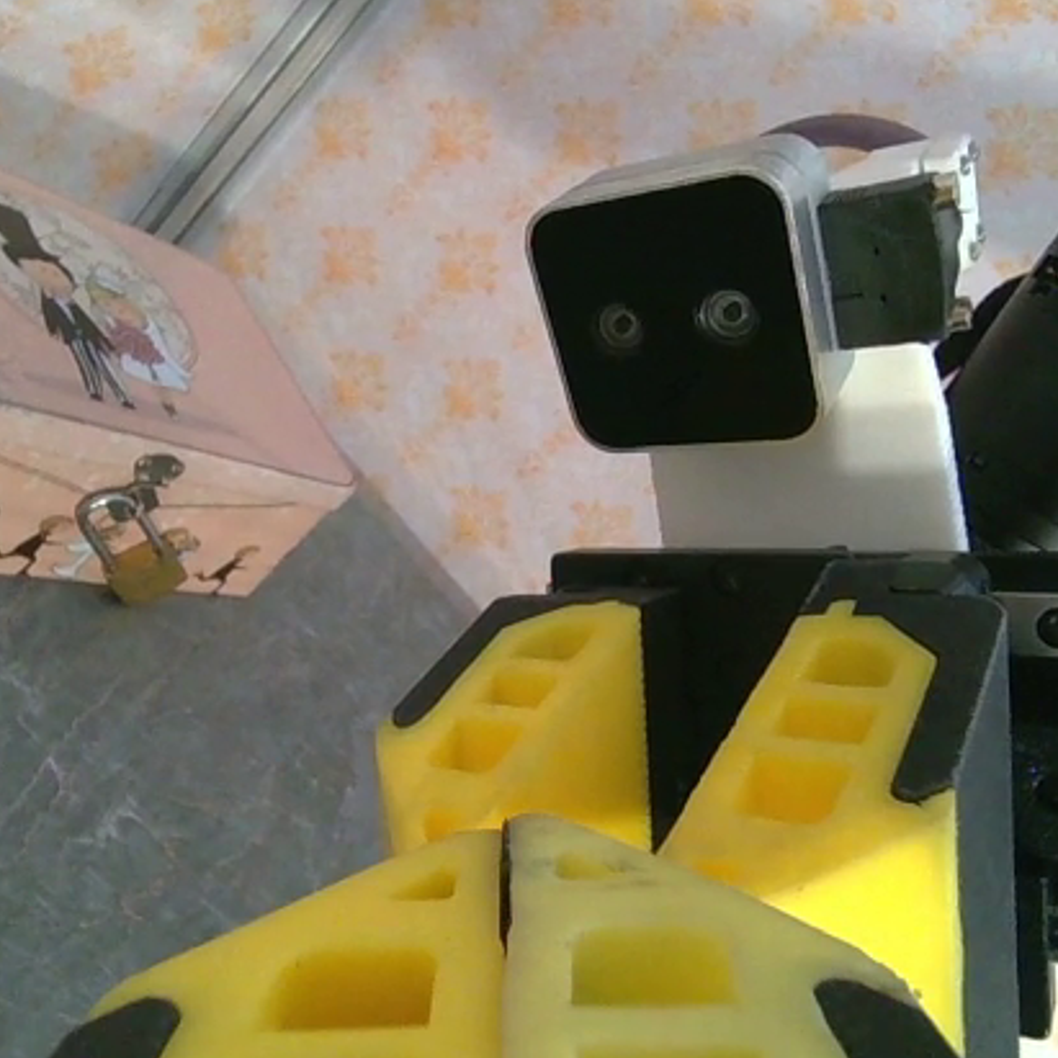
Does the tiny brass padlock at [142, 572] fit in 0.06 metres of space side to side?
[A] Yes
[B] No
A
